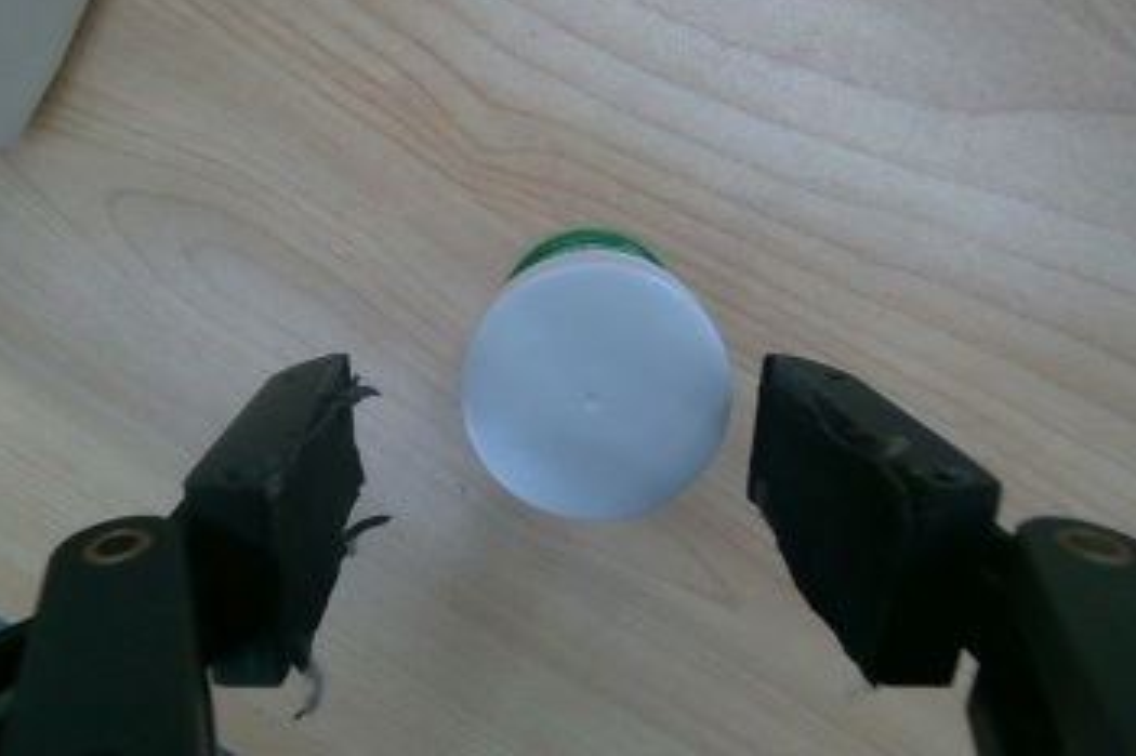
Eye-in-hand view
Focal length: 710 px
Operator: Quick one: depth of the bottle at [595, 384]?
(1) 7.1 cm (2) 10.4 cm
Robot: 2
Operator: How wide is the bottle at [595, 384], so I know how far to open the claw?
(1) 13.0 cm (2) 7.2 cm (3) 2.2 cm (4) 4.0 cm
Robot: 4
